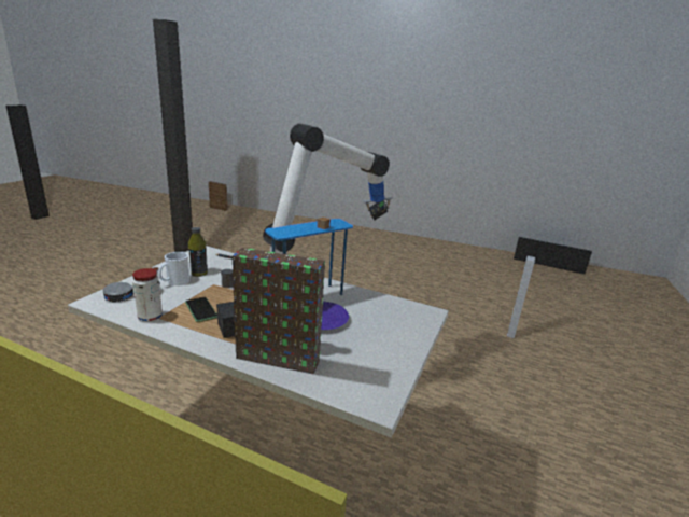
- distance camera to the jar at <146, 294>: 1.2 m
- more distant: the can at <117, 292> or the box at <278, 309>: the can
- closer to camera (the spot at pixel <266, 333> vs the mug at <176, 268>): the spot at pixel <266, 333>
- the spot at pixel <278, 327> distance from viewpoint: 1.1 m
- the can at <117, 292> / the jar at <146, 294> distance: 0.2 m
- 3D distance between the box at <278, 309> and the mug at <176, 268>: 0.6 m
